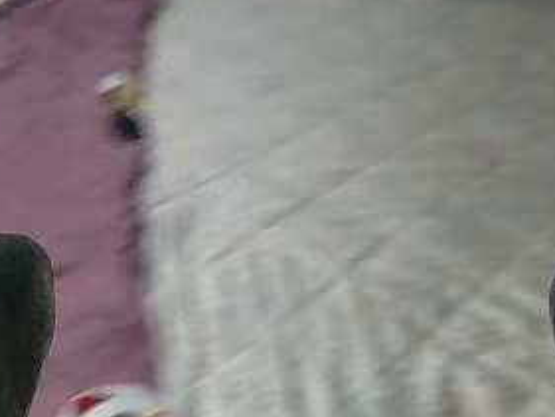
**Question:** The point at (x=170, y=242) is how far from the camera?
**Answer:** 715 millimetres

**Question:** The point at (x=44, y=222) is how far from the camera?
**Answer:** 672 millimetres

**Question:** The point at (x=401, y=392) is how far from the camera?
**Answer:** 599 millimetres

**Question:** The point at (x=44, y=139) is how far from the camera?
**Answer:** 782 millimetres

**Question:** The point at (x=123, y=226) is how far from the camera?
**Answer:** 689 millimetres

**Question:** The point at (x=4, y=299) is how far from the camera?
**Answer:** 85 millimetres

